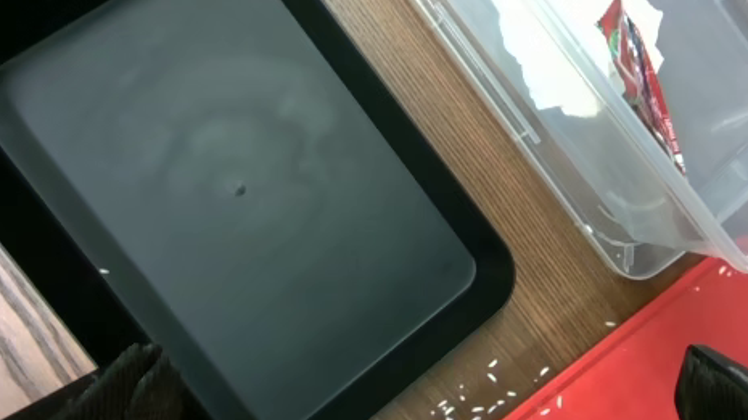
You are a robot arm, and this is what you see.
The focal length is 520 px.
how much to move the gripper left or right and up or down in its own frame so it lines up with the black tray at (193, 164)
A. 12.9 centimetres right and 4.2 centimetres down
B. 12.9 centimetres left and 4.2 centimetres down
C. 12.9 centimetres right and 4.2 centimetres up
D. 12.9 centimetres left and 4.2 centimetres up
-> B.
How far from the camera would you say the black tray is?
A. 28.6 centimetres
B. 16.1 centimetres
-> A.
